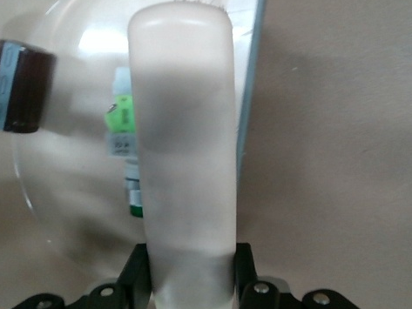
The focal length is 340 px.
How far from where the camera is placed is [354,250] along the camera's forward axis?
18.6cm

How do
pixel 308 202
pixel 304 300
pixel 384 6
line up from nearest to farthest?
pixel 304 300, pixel 384 6, pixel 308 202

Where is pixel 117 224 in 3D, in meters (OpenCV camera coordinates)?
(-0.057, 0.045, 0.221)

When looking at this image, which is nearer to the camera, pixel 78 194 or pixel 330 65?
pixel 330 65

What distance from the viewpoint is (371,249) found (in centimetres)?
18.4

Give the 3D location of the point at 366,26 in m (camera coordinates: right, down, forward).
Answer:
(0.082, -0.065, 0.166)

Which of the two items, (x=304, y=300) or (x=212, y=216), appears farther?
(x=212, y=216)

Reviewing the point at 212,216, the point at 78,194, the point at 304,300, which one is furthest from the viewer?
the point at 78,194

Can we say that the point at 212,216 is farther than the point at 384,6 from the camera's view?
No

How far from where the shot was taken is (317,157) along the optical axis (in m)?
0.18

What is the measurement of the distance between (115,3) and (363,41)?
140 mm

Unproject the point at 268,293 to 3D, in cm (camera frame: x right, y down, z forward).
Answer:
(2.1, 4.7, 11.5)

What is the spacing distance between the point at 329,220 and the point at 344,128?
0.171ft

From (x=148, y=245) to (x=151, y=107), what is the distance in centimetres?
6.1

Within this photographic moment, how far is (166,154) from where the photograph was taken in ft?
0.42

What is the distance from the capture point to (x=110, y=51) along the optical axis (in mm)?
200

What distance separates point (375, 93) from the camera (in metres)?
0.17

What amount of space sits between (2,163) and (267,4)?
0.20 m

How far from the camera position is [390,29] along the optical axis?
0.16 metres

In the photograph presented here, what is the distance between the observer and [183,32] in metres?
0.11

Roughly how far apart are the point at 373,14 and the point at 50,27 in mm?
185

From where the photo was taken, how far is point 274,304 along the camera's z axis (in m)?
0.11

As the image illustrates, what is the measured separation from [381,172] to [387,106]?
3.4 cm
